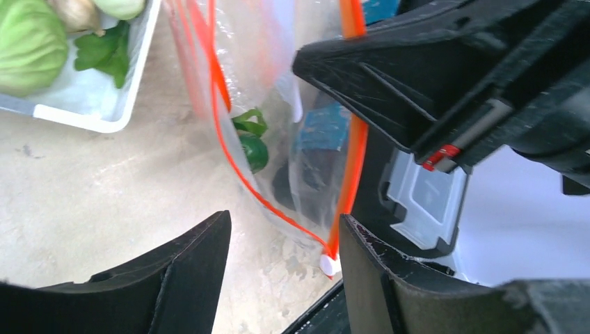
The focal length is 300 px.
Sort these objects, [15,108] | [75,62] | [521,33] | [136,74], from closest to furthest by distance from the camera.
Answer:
[521,33]
[15,108]
[136,74]
[75,62]

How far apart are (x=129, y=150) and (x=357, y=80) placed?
30.0 centimetres

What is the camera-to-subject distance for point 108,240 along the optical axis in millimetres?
334

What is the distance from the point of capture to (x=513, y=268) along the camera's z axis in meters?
0.694

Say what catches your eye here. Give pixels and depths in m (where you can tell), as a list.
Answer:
- cabbage [28,42]: 0.238 m
- cucumber [254,149]

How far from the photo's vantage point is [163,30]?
0.376 meters

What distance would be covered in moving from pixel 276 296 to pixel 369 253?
412 mm

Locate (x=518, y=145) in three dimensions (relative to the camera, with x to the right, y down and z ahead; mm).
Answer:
(115, -12, 155)

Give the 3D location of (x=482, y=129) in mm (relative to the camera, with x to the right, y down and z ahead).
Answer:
(84, -18, 137)

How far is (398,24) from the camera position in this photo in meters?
0.144

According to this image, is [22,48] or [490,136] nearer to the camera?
[490,136]

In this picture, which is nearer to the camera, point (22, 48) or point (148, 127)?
point (22, 48)

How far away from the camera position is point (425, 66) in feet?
0.464

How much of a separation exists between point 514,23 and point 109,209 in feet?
1.261

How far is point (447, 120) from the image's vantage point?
0.144 metres

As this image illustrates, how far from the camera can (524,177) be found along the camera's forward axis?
60.1 centimetres

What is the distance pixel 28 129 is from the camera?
29.7cm

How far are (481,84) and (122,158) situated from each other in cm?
35.7
